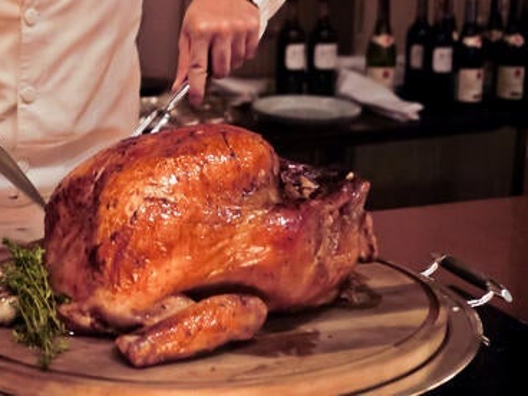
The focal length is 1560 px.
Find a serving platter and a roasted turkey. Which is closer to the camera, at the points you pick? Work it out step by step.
Serving platter: at (306, 109), depth ≈ 386.6 cm
Roasted turkey: at (198, 238), depth ≈ 175.3 cm
Comparison: 175.3 < 386.6
Closer: roasted turkey
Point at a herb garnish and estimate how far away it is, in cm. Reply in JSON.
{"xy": [35, 302], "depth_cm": 174.4}
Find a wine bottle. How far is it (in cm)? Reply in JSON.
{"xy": [492, 45], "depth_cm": 436.3}
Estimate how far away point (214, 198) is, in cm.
178.6
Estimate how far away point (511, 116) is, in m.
4.037
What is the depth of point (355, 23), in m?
4.506
